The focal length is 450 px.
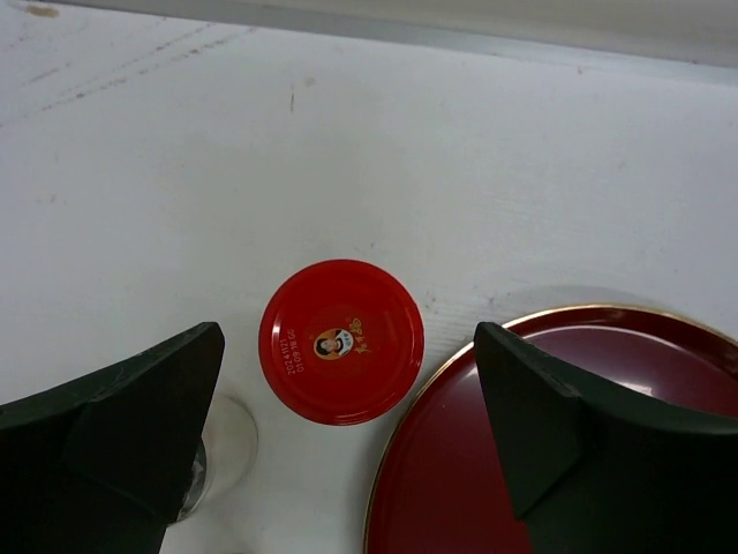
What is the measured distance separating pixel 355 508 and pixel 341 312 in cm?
17.1

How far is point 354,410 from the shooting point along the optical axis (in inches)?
6.77

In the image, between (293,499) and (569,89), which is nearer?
(293,499)

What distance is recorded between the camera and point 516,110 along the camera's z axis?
13.58 inches

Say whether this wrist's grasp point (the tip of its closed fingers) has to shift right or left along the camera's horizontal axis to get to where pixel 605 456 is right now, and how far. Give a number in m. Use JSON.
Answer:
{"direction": "right", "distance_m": 0.044}

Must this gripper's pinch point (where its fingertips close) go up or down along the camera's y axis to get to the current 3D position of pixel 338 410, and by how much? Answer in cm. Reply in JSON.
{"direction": "down", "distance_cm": 3.2}

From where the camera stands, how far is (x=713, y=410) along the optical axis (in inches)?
11.39

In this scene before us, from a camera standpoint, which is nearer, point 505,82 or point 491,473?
point 491,473

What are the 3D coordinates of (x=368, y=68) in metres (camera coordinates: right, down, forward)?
(0.006, -0.172, 0.358)

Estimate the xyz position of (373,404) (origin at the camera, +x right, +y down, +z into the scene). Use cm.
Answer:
(0.5, 4.6, 17.3)

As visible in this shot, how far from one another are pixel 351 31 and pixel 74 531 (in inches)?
15.26

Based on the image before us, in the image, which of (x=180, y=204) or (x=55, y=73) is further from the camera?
(x=55, y=73)

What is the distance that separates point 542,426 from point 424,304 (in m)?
0.22

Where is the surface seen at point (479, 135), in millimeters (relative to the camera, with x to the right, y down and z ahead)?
(90, -112, 341)

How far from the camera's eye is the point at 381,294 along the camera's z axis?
181mm

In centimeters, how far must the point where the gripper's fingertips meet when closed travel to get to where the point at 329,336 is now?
3.0

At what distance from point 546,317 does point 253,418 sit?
0.668ft

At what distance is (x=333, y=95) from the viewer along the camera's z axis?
1.159ft

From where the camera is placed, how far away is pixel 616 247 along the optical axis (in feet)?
1.04

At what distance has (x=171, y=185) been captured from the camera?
34.2 centimetres

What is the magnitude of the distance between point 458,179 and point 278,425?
0.712 ft

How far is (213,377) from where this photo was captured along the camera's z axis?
0.468 feet

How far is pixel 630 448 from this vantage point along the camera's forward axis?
64 mm

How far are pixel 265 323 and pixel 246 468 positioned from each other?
15.4 cm

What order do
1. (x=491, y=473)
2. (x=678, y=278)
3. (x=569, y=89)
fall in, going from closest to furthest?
(x=491, y=473), (x=678, y=278), (x=569, y=89)

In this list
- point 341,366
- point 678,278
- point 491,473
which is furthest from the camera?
point 678,278

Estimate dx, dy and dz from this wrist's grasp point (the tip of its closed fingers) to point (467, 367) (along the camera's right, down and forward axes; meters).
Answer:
(0.075, 0.039, 0.146)
